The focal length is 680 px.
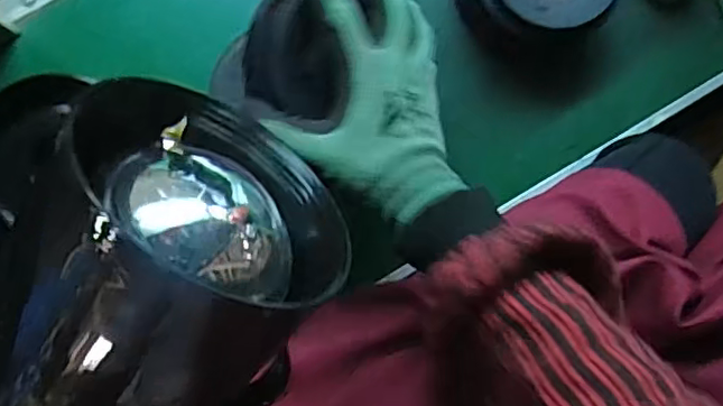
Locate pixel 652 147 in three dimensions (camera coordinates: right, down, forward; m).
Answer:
(0.238, -0.045, 0.556)

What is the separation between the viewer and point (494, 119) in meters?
0.594

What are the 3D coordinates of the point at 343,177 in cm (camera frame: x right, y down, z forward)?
(-1.1, -1.5, 40.8)

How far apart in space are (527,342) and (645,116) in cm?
31.1

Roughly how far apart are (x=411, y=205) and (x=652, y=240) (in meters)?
0.227

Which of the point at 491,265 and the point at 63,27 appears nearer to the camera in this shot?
the point at 491,265

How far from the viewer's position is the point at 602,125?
577 millimetres

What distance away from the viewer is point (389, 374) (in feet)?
1.518

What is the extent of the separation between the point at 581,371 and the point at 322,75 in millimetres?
233

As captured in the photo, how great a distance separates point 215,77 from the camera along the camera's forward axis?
51.1 cm

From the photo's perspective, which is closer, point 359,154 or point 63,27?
point 359,154

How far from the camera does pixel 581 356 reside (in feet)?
1.108

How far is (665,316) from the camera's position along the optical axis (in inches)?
18.91

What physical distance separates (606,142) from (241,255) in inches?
15.17

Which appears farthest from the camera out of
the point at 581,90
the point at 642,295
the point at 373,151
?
the point at 581,90

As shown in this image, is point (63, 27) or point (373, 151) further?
point (63, 27)

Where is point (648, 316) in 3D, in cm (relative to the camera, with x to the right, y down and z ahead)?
(21.3, 8.4, 50.0)

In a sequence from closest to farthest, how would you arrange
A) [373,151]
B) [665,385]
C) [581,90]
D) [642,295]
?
[665,385], [373,151], [642,295], [581,90]

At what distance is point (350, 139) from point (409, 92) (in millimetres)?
48

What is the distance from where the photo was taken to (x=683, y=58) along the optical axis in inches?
22.65

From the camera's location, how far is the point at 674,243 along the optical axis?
0.519 metres

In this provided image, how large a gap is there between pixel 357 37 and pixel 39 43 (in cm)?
27.2

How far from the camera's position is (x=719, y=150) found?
654 mm
